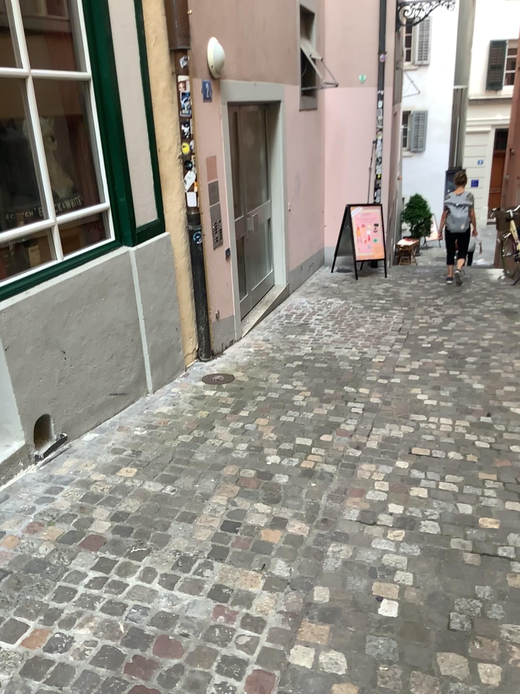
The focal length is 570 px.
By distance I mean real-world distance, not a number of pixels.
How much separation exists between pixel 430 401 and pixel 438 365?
0.84m

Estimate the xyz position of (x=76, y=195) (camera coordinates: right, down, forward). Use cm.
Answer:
(-112, -88, 351)

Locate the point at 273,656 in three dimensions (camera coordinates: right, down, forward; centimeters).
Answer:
(5, 106, 192)

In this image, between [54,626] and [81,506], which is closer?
[54,626]

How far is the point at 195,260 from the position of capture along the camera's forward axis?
4.72m

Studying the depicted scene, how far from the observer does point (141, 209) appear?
3945 millimetres

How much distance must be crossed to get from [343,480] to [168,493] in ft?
3.01

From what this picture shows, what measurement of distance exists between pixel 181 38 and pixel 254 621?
3.73m

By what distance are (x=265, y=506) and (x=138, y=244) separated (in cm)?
204

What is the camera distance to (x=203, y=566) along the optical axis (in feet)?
7.63

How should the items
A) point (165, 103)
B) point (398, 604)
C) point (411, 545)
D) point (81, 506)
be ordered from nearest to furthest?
1. point (398, 604)
2. point (411, 545)
3. point (81, 506)
4. point (165, 103)

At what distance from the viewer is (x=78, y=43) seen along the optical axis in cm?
333

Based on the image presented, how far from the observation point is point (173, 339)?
14.7 feet

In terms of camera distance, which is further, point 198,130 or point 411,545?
point 198,130

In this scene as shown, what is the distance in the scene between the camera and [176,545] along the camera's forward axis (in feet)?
8.07

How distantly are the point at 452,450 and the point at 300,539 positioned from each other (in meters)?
1.31

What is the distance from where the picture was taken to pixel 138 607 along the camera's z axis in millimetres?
2096

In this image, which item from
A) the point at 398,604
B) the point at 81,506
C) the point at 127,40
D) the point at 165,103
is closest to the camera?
the point at 398,604

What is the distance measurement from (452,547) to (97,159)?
2.90 m

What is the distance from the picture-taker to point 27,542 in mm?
2438

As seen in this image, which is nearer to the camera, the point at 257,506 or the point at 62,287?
the point at 257,506

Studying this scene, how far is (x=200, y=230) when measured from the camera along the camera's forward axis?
470cm

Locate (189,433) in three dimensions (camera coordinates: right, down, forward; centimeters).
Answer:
(-43, 59, 357)
